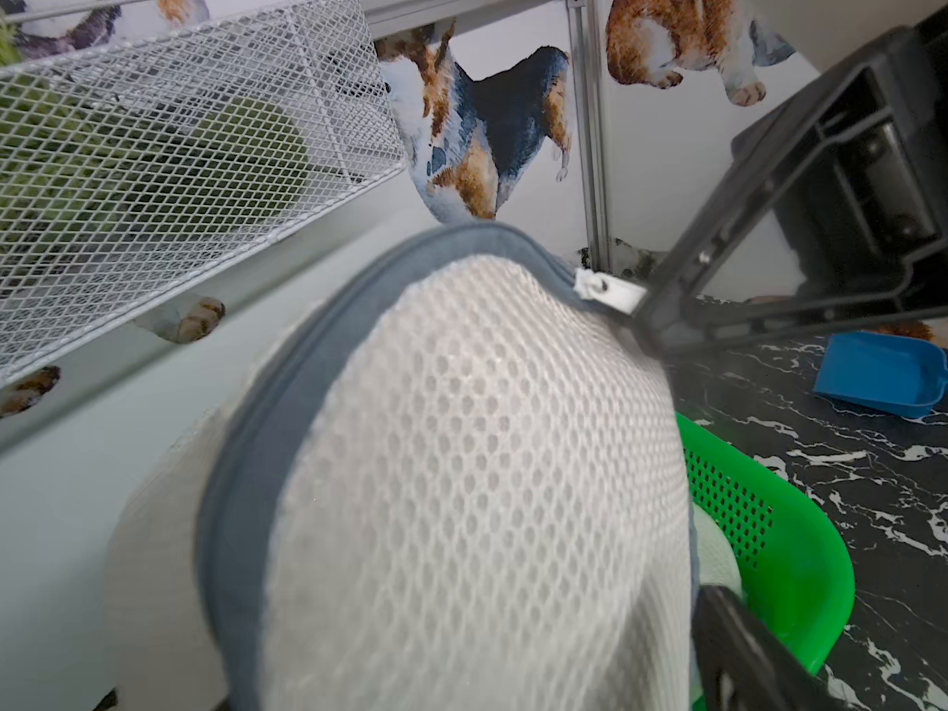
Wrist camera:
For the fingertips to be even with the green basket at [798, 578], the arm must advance seventeen centimetres.
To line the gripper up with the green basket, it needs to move twenty centimetres to the right.
